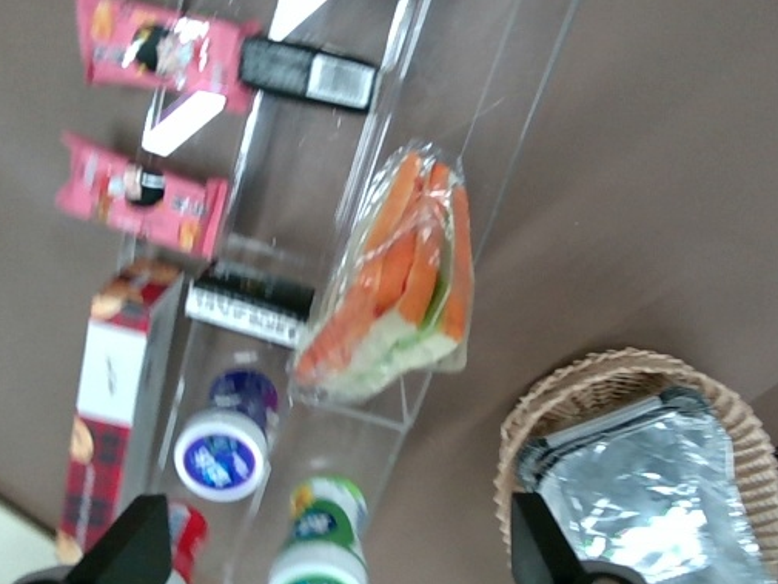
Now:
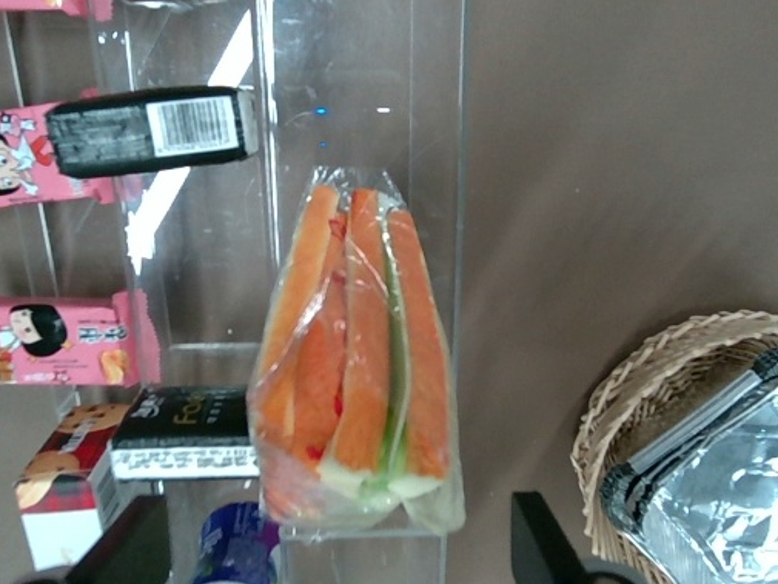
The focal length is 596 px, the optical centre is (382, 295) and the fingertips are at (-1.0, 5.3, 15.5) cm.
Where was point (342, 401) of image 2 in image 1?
[407, 284]
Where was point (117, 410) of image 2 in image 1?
[170, 270]
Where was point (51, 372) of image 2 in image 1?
[139, 223]
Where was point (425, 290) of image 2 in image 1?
[467, 243]
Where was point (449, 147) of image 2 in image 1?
[505, 152]
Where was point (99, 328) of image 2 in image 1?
[189, 201]
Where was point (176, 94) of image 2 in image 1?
[340, 56]
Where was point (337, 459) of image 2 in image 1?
[399, 311]
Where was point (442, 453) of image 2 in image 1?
[460, 330]
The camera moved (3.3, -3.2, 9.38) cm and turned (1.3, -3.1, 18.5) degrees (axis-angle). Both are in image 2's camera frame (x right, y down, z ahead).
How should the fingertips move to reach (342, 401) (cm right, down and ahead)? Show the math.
Match in image 1: (407, 284)
Lens distortion: small
Without the rotation = (407, 284) rotated by (-1.3, 3.1, -18.5) degrees = (436, 285)
Parallax in y = 285 − 401 = -116 px
Pixels from centre = 285 − 295 = -10 px
Depth = (focal length × move down − pixels from centre × move ahead) ÷ parallax = (596 × (-3.2) − (-10) × 9.38) ÷ (-116) = (-1907.2 − (-93.8)) ÷ (-116) = -1813.4 ÷ (-116) = 15.6 cm
Right of the camera = (x − centre x) × depth ÷ focal length = (342 − 382) × 15.6 ÷ 596 = -1.0 cm
Down from the camera = (y − centre y) × depth ÷ focal length = (401 − 295) × 15.6 ÷ 596 = 2.8 cm
From the fingertips = (right, down, depth) − fingertips = (-1.0, 2.8, 15.6) − (-1.0, 5.3, 15.5) = (0.0, -2.5, 0.1) cm
Between the fingers? no
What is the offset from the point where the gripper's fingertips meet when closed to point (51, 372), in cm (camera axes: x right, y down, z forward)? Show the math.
Match in image 1: (139, 223)
Lens distortion: small
Without the rotation = (139, 223) rotated by (-1.3, 3.1, -18.5) degrees = (168, 312)
Parallax in x = 168 − 51 = 117 px
Pixels from centre = 168 − 382 = -214 px
Depth = (focal length × move right − pixels from centre × move ahead) ÷ parallax = (596 × 3.3 − (-214) × 9.38) ÷ 117 = (1966.8 − (-2007.32)) ÷ 117 = 3974.12 ÷ 117 = 34.0 cm
Right of the camera ≈ -19.1 cm
Down from the camera ≈ 4.4 cm
From the fingertips = (right, down, depth) − fingertips = (-19.1, 4.4, 34.0) − (-1.0, 5.3, 15.5) = (-18.1, -0.9, 18.5) cm
Between the fingers? no
